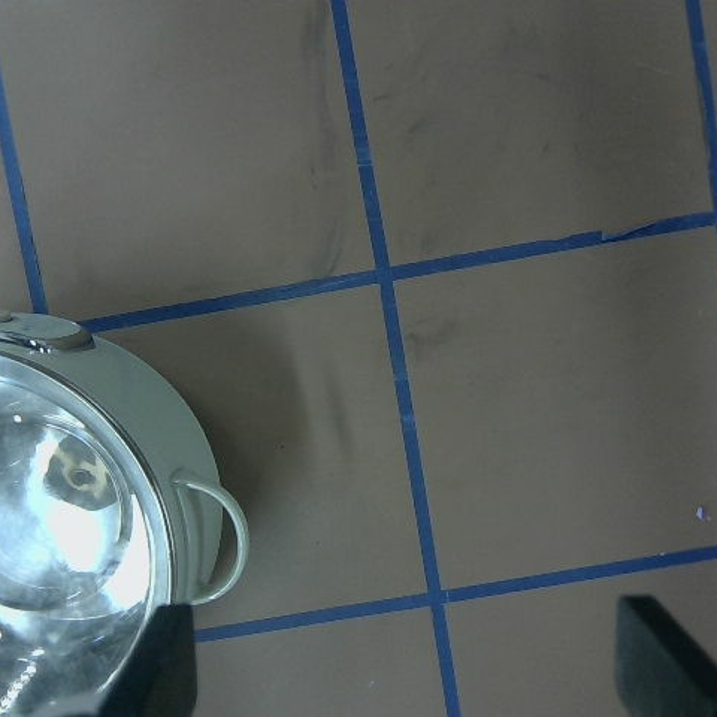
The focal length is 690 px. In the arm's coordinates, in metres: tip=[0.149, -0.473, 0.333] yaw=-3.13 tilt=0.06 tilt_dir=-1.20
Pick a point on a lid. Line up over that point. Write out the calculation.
Lid: at (18, 541)
Going straight down, the gripper lands at: (376, 421)
Offset right in the picture ≈ -0.215 m
Offset up in the picture ≈ -0.057 m
Picture right, in the arm's axes = (cos(yaw), sin(yaw)) = (cos(-3.13), sin(-3.13)) = (-1.000, -0.012)
Picture up, in the arm's axes = (-sin(yaw), cos(yaw)) = (0.012, -1.000)
Move = offset right * picture right + offset up * picture up = -0.215 * (-1.000, -0.012) + (-0.057) * (0.012, -1.000) = (0.214, 0.060) m
Target = tip + move = (0.149, -0.473) + (0.214, 0.060) = (0.363, -0.413) m
Length of the move = sqrt(0.214^2 + 0.060^2) = 0.222 m
Already lined up (within 0.02 m)? 0.222 >= 0.02, so no
